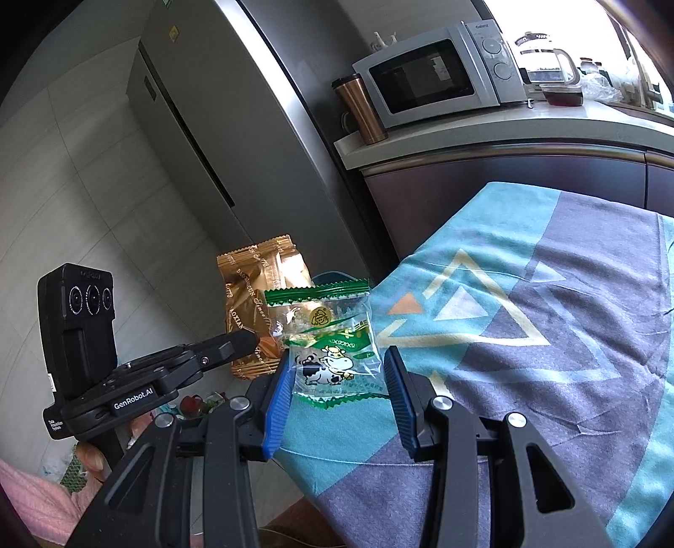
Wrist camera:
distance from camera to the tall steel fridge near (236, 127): 59.3 cm.
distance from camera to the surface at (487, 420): 6.7 cm.
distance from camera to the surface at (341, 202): 65.4 cm.
